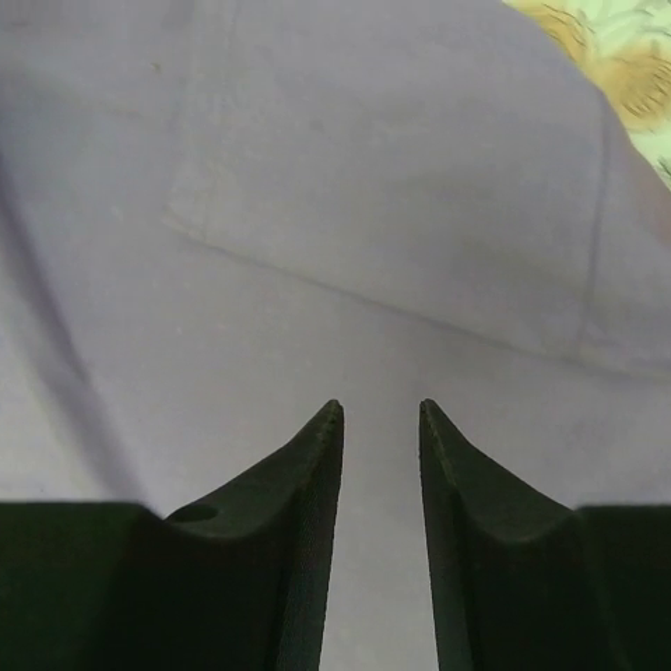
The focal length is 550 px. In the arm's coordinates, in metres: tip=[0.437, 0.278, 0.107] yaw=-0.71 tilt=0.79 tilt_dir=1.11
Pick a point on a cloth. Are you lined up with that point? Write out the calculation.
Cloth: at (292, 206)
Spot straight below the gripper: (431, 364)
Error right in the image ≈ -0.062 m
Error up in the image ≈ 0.067 m
Image right, in the arm's axes = (cos(yaw), sin(yaw)) = (cos(-0.71), sin(-0.71)) = (0.758, -0.652)
Image up, in the arm's axes = (-sin(yaw), cos(yaw)) = (0.652, 0.758)
Move = error right * image right + error up * image up = -0.062 * (0.758, -0.652) + 0.067 * (0.652, 0.758) = (-0.003, 0.091) m
New position = tip + move = (0.437, 0.278) + (-0.003, 0.091) = (0.434, 0.369) m
Length of the move = sqrt((-0.003)^2 + 0.091^2) = 0.091 m
Lined up (within 0.02 m)? 0.091 >= 0.02, so no
